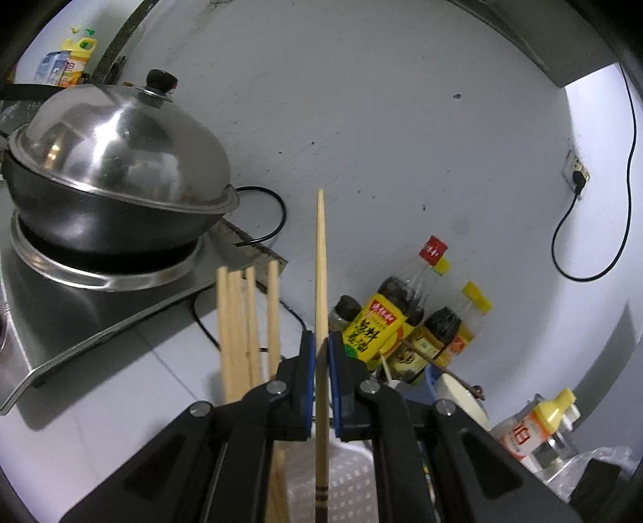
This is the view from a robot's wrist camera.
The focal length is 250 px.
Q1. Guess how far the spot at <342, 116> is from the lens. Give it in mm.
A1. 379 mm

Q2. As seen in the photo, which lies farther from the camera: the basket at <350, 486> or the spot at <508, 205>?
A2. the spot at <508, 205>

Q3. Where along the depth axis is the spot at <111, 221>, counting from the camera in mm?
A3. 125 mm

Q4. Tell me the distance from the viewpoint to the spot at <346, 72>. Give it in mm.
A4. 350 mm

